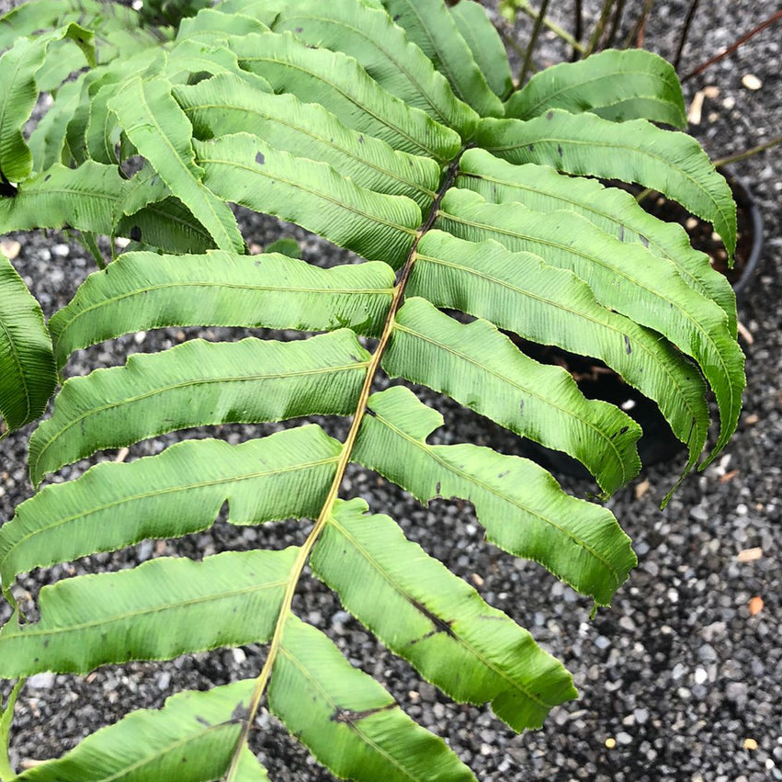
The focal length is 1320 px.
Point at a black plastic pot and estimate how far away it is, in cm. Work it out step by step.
Position in the image: (622, 390)
Endpoints: (560, 471), (760, 213)
Size in the image = sqrt((760 - 560)**2 + (471 - 213)**2) = 326 px
True size ~ 18.0 cm
Depth = focal length * true size / size in the image = 1320 * 18.0 / 326 = 72.9 cm
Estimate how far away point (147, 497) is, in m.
0.413
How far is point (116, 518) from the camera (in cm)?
41.0
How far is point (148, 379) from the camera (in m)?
0.427
